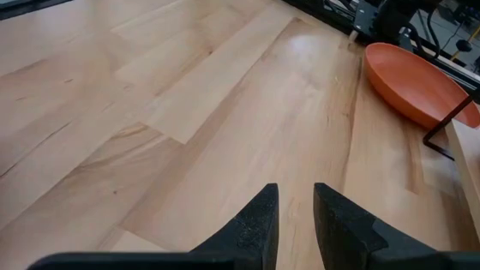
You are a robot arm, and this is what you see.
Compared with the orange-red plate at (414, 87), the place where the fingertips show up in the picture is lower.
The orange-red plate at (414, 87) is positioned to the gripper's right.
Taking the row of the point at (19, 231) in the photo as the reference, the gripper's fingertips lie above it.
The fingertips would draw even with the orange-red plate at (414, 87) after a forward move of 0.364 meters.
